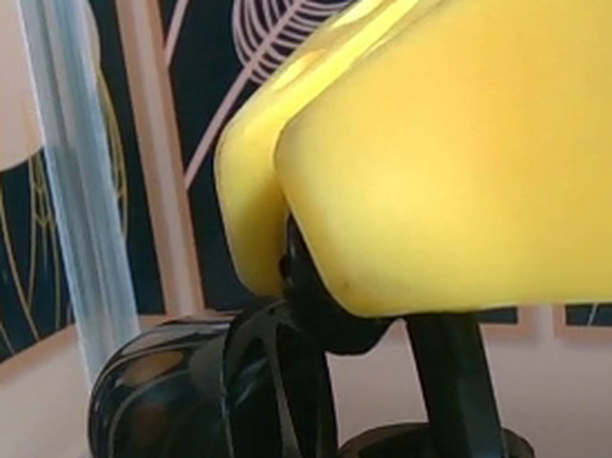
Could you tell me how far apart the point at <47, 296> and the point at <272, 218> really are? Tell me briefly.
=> ~817 mm
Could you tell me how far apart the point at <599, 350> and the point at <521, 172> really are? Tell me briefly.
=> ~707 mm
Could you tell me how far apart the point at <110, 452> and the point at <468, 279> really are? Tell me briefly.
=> ~32 mm
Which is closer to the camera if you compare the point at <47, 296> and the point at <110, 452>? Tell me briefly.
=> The point at <110, 452>, by the look of it.
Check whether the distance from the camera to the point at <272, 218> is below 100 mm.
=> Yes
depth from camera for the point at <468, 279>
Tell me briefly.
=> I'd say 65 mm.
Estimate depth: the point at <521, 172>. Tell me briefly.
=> Looks like 63 mm.
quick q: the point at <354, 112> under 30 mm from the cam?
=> No
